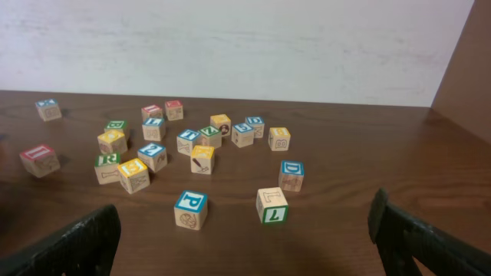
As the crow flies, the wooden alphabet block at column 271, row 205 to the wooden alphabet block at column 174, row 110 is 0.301 meters.
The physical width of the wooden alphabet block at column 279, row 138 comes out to 0.035 meters.
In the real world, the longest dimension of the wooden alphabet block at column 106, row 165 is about 0.039 meters.
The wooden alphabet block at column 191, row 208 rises 0.032 meters from the table.
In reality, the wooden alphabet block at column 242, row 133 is 0.037 meters wide.
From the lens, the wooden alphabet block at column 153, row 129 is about 0.425 meters away.
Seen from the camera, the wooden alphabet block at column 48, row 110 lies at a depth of 0.463 meters.
